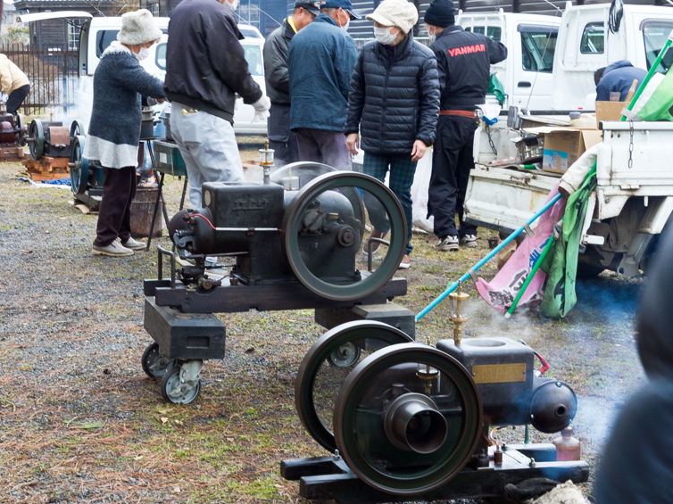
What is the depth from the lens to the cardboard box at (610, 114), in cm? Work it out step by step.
Edge pixels: (595, 105), (625, 105)
Physical size across the view ≈ 20.1 cm
Size in the image = 625 - 595 = 30 px
Focal length ≈ 950 px
Depth = focal length * physical size / size in the image = 950 * 20.1 / 30 = 636.5 cm
